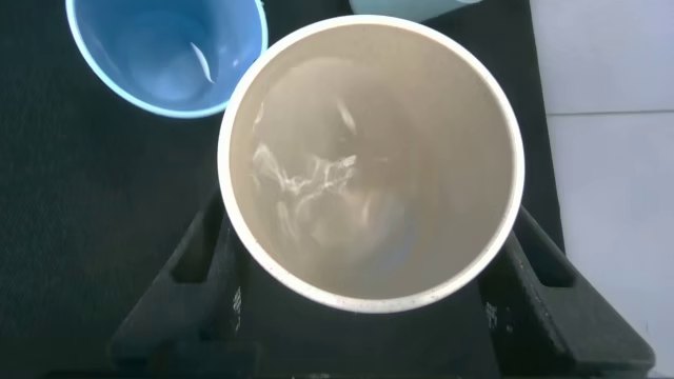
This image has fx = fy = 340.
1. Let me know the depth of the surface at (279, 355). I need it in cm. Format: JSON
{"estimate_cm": 30.8}
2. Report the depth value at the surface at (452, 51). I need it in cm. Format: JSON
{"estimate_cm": 8.6}
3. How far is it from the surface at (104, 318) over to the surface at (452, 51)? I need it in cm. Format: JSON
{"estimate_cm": 27.1}
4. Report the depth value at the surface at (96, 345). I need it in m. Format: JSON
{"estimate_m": 0.235}
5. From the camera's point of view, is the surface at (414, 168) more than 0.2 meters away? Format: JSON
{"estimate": false}
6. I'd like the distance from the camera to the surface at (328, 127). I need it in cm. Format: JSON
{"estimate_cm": 11.7}
